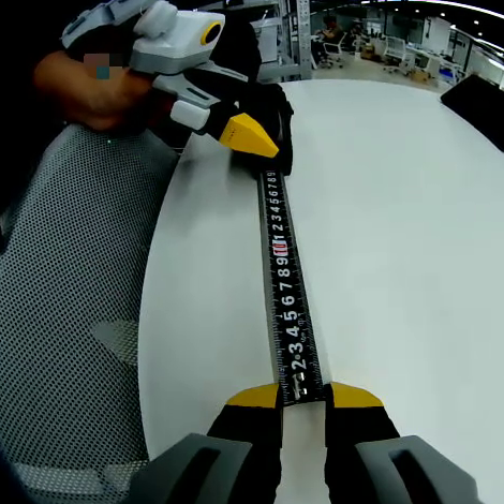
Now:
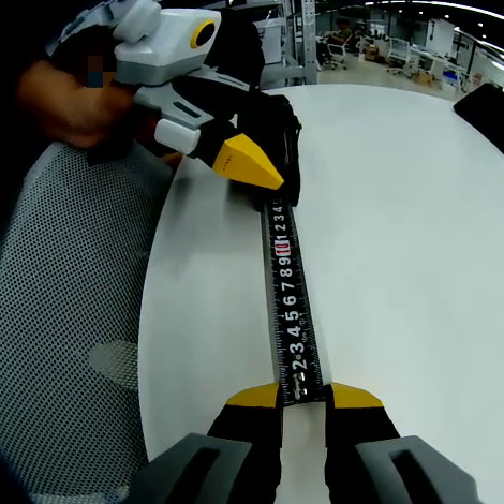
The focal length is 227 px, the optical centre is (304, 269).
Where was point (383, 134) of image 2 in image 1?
[372, 122]
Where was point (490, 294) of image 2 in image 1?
[473, 255]
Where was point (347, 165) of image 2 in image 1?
[338, 147]
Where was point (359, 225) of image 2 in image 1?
[347, 194]
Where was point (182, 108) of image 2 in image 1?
[194, 93]
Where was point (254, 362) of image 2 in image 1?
[250, 308]
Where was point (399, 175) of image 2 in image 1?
[384, 155]
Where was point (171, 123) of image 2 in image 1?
[185, 104]
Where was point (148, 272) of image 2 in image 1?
[155, 239]
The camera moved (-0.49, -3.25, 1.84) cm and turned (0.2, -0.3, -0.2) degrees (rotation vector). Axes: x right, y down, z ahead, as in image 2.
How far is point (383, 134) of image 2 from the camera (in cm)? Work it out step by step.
In image 1: (372, 122)
Lens distortion: too large to triangulate
Depth by eye: about 24.8 cm
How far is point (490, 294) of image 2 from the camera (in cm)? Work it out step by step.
In image 1: (473, 255)
Lens distortion: too large to triangulate
Depth by eye: about 14.5 cm
